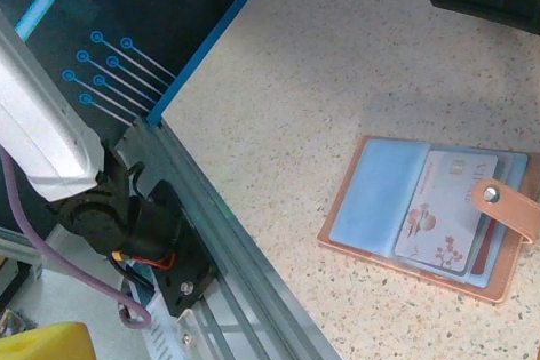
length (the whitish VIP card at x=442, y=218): 0.086 metres
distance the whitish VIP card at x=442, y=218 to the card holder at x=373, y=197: 0.063 metres
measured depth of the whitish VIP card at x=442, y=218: 0.316 metres
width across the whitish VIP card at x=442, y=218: 0.051 metres
